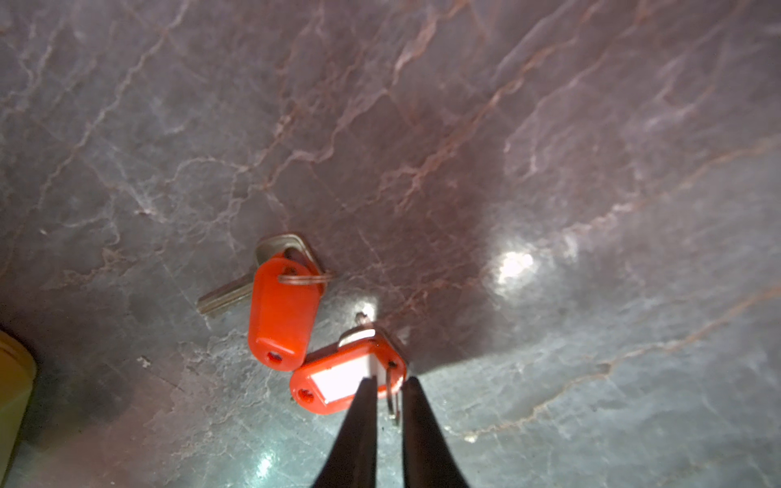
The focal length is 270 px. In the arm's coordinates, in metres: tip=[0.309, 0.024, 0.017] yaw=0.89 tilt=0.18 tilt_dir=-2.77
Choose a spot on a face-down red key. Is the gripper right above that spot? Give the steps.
Face-down red key: pixel (284, 313)
Where the gripper would land: (389, 380)
Gap right in the picture ≈ -0.036 m
Gap up in the picture ≈ 0.026 m
Picture right, in the arm's axes = (cos(yaw), sin(yaw)) = (cos(0.89), sin(0.89)) = (0.629, 0.777)
Picture up, in the arm's axes = (-sin(yaw), cos(yaw)) = (-0.777, 0.629)
Move = gap right × picture right + gap up × picture up = -0.036 × (0.629, 0.777) + 0.026 × (-0.777, 0.629) = (-0.043, -0.012) m
Goal = tip + move = (0.309, 0.024) + (-0.043, -0.012) = (0.266, 0.012) m
Length of the move = √((-0.043)² + (-0.012)²) = 0.045 m
Lined up (within 0.02 m)? 0.045 ≥ 0.02, so no
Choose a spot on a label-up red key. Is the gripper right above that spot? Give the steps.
Label-up red key: pixel (337, 377)
Where the gripper would land: (389, 380)
Gap right in the picture ≈ -0.020 m
Gap up in the picture ≈ -0.001 m
Picture right, in the arm's axes = (cos(yaw), sin(yaw)) = (cos(0.89), sin(0.89)) = (0.629, 0.777)
Picture up, in the arm's axes = (-sin(yaw), cos(yaw)) = (-0.777, 0.629)
Move = gap right × picture right + gap up × picture up = -0.020 × (0.629, 0.777) + (-0.001) × (-0.777, 0.629) = (-0.012, -0.016) m
Goal = tip + move = (0.309, 0.024) + (-0.012, -0.016) = (0.297, 0.008) m
Length of the move = √((-0.012)² + (-0.016)²) = 0.02000 m
Lined up (within 0.02 m)? 0.02000 ≥ 0.02, so no
